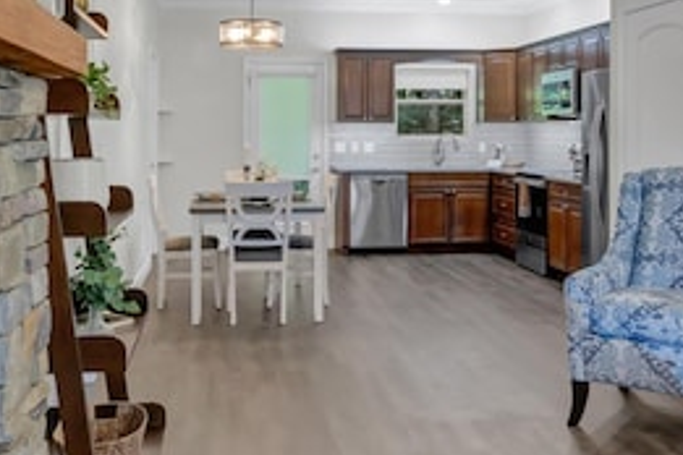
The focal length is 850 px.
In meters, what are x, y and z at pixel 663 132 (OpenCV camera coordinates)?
(1.88, -0.57, 4.97)

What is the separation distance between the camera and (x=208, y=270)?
6964mm

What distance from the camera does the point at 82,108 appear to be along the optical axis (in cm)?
226

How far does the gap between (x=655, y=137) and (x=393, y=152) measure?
14.0 feet

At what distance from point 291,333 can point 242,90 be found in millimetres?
4186

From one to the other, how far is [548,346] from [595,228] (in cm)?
156

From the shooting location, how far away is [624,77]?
530 centimetres

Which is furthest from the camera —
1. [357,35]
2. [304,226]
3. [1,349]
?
[357,35]

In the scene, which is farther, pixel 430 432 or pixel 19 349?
pixel 430 432

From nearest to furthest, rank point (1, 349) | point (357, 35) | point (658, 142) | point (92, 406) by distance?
point (1, 349) < point (92, 406) < point (658, 142) < point (357, 35)

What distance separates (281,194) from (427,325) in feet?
4.04

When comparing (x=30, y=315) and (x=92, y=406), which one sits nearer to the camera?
(x=30, y=315)

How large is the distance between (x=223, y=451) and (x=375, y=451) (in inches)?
22.7

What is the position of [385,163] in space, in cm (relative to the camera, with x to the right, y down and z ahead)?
(47, -71, 913)

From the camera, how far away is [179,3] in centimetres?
840

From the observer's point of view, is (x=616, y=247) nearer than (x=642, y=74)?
Yes

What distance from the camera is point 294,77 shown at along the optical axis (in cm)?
885

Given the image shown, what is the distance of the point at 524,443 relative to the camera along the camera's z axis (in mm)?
3423

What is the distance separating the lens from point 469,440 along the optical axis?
345cm

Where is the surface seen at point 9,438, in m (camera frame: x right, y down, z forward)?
(-0.65, 0.41, 1.69)

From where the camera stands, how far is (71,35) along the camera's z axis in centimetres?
163

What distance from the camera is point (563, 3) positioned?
825 centimetres

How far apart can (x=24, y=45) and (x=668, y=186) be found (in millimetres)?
3334
